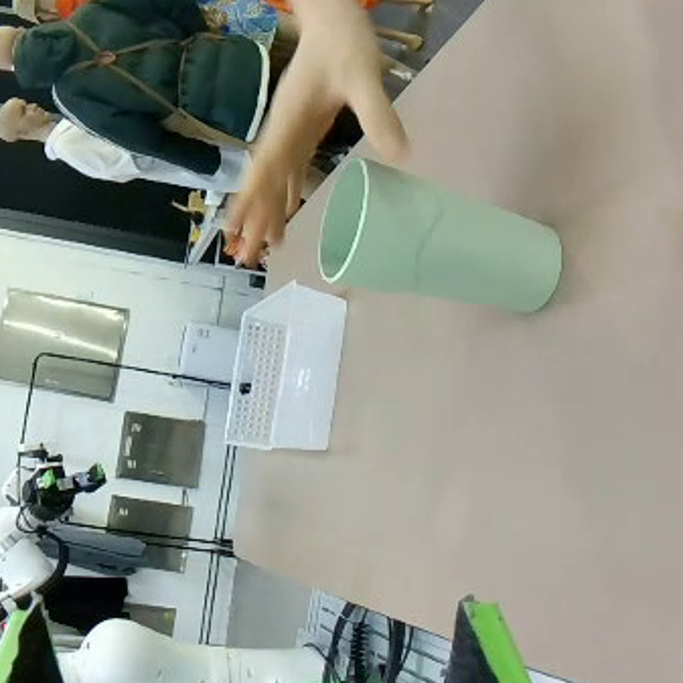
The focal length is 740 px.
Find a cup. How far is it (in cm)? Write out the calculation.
Pixel: (434, 248)
Endpoints: (433, 297), (449, 190)
Apparent span = √((449 − 433)² + (297 − 190)²) = 108 px
True span ≈ 7.2 cm
Depth = focal length × true span ÷ apparent span = 740 × 7.2 ÷ 108 = 49.3 cm
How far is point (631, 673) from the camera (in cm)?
35.2
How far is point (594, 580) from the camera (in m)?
0.40
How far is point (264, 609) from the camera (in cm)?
367.0
